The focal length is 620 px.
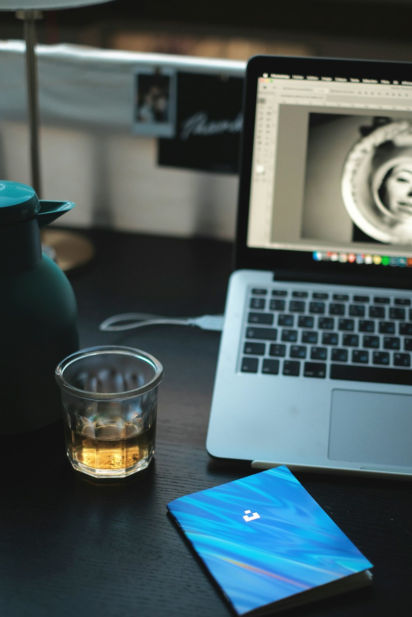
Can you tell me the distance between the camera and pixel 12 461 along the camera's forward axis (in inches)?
22.9

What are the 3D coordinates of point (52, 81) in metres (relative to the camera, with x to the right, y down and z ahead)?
(-0.25, -0.38, 1.02)

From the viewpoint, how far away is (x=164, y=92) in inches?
39.0

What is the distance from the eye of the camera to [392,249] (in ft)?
2.48

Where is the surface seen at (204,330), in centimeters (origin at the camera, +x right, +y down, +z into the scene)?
(0, 3, 82)

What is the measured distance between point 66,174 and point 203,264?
0.98ft

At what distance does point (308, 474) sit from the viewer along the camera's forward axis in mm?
573

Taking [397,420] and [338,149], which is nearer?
[397,420]

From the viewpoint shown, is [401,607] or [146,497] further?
[146,497]

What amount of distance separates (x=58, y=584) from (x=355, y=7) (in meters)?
2.39

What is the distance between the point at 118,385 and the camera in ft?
2.07

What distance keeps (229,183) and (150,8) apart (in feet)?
5.88

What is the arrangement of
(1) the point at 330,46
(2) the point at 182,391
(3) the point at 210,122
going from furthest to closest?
(1) the point at 330,46
(3) the point at 210,122
(2) the point at 182,391

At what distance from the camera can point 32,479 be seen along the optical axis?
0.56m

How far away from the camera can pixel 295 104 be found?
2.31ft

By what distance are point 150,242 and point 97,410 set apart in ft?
1.84

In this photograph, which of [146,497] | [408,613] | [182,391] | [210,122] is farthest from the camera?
[210,122]

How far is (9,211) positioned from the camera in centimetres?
53

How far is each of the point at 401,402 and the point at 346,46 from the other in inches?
75.0

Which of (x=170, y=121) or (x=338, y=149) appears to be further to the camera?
(x=170, y=121)

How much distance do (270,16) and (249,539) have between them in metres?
2.36

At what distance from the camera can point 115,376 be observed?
2.06 feet

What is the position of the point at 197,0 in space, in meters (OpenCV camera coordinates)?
(-0.03, -1.23, 2.47)
